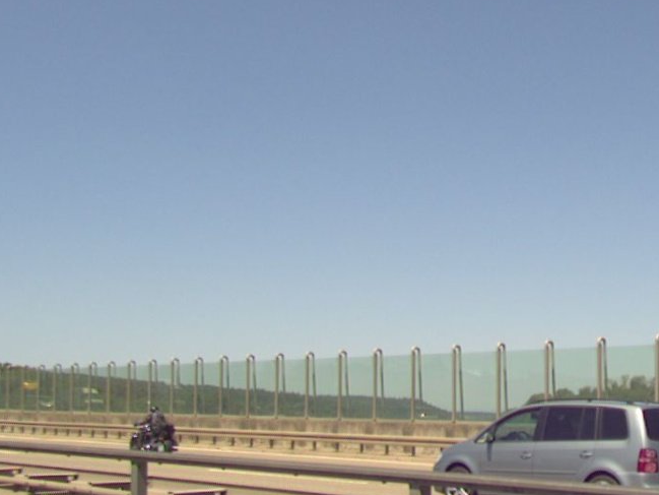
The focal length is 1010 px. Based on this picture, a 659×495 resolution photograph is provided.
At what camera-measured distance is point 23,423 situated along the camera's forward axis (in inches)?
2304

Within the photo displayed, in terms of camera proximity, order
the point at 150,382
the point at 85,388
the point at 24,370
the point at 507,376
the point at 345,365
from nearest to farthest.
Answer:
the point at 507,376
the point at 345,365
the point at 150,382
the point at 85,388
the point at 24,370

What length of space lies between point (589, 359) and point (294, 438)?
511 inches

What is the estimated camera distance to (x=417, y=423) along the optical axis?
34.2 meters

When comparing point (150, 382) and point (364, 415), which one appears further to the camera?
point (150, 382)

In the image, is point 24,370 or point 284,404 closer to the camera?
point 284,404

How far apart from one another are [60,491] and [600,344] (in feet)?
70.1

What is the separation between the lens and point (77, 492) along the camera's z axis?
9293mm

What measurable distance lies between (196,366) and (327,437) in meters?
9.80

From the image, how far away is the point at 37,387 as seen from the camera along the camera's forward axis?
58.0 m

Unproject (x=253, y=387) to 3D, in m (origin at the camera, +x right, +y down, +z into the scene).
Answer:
(-3.02, 5.61, 42.22)

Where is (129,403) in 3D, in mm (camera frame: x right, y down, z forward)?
(-9292, 7262, 50060)

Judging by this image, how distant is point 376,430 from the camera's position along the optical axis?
117 feet

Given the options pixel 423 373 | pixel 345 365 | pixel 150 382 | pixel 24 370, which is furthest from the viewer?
pixel 24 370

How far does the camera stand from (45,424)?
5653 cm

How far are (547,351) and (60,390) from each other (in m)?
33.8

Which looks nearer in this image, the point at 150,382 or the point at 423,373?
the point at 423,373

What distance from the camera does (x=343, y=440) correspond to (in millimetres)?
35019

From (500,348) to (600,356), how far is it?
401cm

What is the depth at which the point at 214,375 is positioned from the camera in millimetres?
44250

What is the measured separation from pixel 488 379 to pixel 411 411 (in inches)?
147

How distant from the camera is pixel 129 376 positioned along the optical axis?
50236 mm

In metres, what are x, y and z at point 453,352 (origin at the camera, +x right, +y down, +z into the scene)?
(4.01, 3.27, 32.79)
